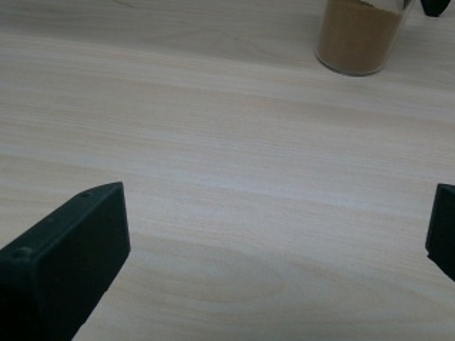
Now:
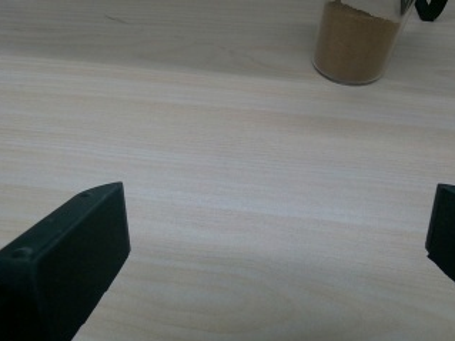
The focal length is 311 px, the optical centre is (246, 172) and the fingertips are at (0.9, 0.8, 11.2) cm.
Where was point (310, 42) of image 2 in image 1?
[313, 32]
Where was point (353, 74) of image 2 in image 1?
[354, 65]
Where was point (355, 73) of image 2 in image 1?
[356, 64]
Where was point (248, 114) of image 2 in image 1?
[249, 100]
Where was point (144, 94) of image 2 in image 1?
[148, 77]
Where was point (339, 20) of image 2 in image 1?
[342, 10]
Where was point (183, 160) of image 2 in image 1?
[183, 140]
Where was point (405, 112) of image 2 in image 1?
[404, 103]
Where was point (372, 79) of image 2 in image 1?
[373, 70]
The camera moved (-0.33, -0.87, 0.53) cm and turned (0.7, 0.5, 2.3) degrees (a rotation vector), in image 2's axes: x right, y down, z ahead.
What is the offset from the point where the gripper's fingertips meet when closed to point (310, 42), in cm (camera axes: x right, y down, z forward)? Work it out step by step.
Same point in image 1: (313, 32)
Lens distortion: small
With the camera's turn undone = (313, 32) rotated by (-0.7, -0.5, -2.3) degrees = (304, 34)
Disparity in y = 34 - 42 = -8 px, too small to triangulate
Depth ≈ 27.7 cm
Right of the camera = (x - centre x) · depth / focal length = (310 - 246) · 27.7 / 311 = 5.7 cm
Down from the camera = (y - centre y) · depth / focal length = (42 - 172) · 27.7 / 311 = -11.6 cm
From the fingertips = (right, down, depth) - fingertips = (5.7, -11.6, 27.7) - (0.9, 0.8, 11.2) = (4.8, -12.4, 16.5) cm
Between the fingers? no
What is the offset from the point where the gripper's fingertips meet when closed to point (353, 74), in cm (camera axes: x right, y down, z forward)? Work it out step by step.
Same point in image 1: (354, 65)
Lens distortion: small
With the camera's turn undone = (354, 65) rotated by (-0.7, -0.5, -2.3) degrees = (346, 65)
Disparity in y = 65 - 74 = -9 px, too small to triangulate
Depth ≈ 23.5 cm
Right of the camera = (x - centre x) · depth / focal length = (353 - 246) · 23.5 / 311 = 8.1 cm
Down from the camera = (y - centre y) · depth / focal length = (74 - 172) · 23.5 / 311 = -7.4 cm
From the fingertips = (right, down, depth) - fingertips = (8.1, -7.4, 23.5) - (0.9, 0.8, 11.2) = (7.2, -8.2, 12.3) cm
Between the fingers? no
